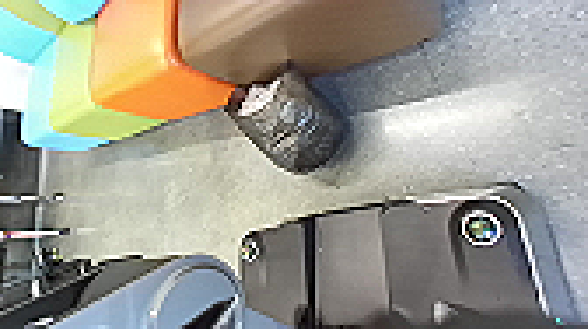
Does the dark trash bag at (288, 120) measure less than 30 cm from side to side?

yes

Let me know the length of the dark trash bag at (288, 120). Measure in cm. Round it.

32 cm

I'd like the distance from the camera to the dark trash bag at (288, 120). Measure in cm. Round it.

81 cm

